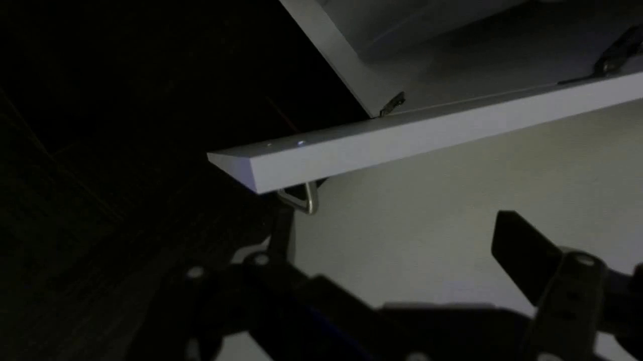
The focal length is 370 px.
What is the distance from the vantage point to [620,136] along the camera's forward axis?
412 mm

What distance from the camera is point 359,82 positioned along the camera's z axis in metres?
0.917

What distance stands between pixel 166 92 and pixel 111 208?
1.144 ft

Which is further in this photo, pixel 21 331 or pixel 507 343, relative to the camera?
pixel 21 331

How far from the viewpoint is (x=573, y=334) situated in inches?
3.00

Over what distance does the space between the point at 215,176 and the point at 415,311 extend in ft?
3.461

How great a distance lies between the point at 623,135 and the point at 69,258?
3.794 feet

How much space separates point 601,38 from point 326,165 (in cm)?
49.5

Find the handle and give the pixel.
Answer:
(311, 197)

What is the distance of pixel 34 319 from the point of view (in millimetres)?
937

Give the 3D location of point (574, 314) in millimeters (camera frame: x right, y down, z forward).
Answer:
(58, 30, 85)

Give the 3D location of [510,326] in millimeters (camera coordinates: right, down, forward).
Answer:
(45, 35, 89)

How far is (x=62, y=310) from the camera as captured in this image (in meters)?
0.956

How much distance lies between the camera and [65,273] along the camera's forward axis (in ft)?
3.122

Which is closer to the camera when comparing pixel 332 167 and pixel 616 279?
pixel 616 279

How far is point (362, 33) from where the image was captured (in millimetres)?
825

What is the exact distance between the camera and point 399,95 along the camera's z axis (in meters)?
0.900

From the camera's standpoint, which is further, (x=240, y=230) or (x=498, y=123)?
(x=240, y=230)
